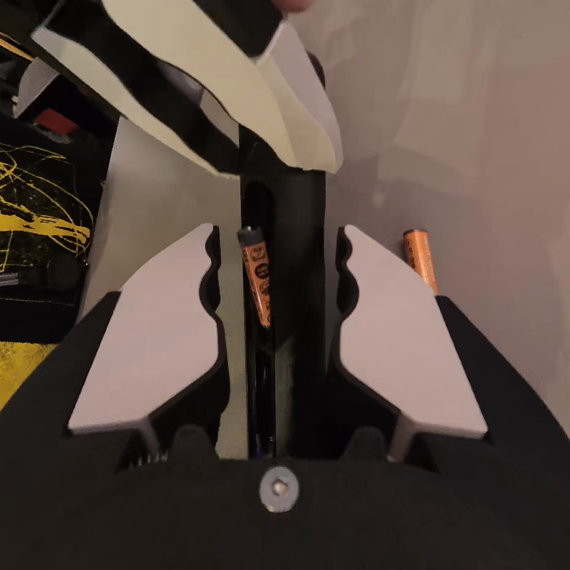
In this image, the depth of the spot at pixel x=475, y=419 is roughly 6.6 cm.
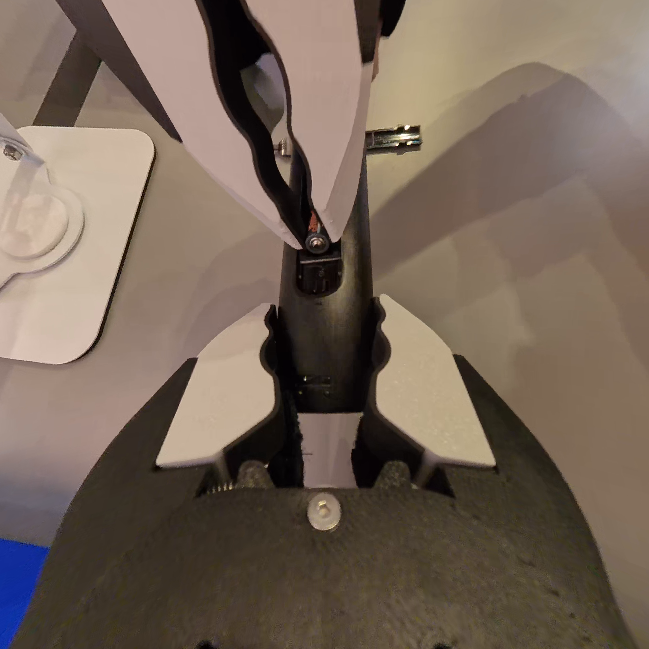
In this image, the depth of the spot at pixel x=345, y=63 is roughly 7.3 cm.
